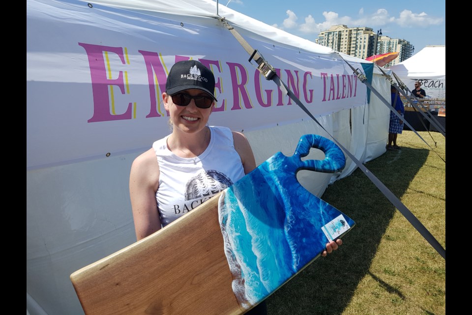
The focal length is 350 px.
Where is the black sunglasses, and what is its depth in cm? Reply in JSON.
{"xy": [188, 98], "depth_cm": 113.7}
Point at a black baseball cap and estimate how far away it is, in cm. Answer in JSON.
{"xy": [190, 78], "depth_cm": 111.2}
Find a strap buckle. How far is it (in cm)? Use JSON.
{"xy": [263, 65], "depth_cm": 165.4}
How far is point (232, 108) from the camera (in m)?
2.142
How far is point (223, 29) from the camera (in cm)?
216.5
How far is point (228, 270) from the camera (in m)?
1.162
